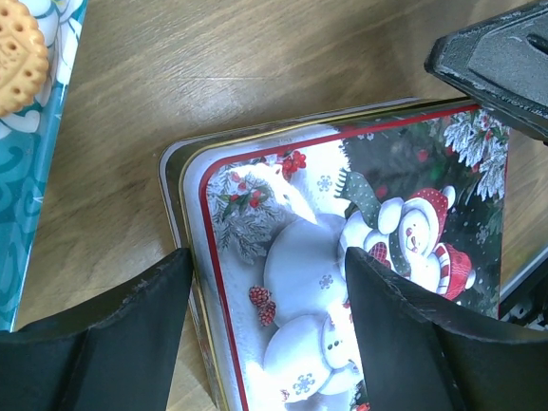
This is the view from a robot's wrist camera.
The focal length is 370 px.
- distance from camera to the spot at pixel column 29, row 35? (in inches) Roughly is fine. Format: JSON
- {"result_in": 5}
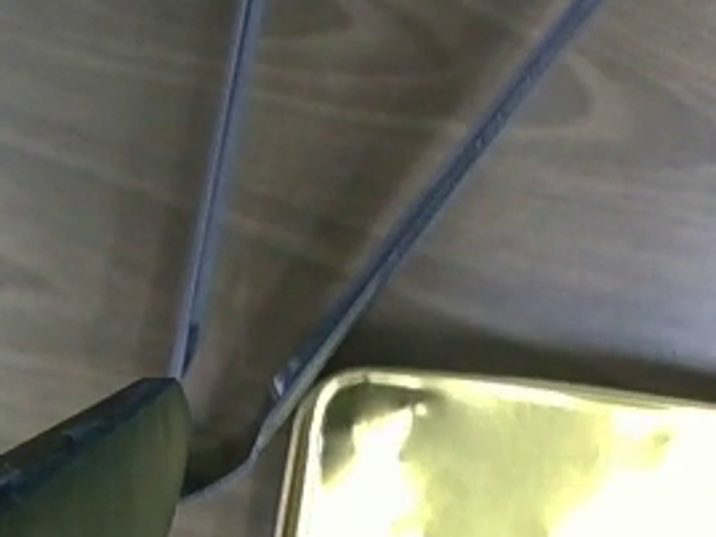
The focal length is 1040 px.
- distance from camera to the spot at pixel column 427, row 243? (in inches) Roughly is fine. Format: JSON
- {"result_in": 9}
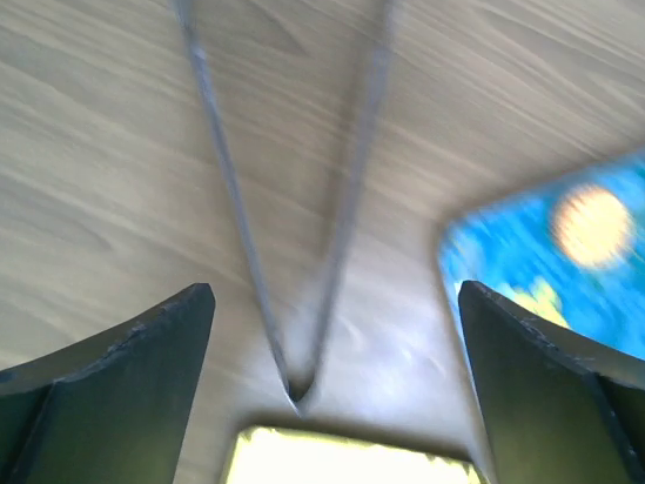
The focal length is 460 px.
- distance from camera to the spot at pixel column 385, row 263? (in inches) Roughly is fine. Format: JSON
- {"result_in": 11}
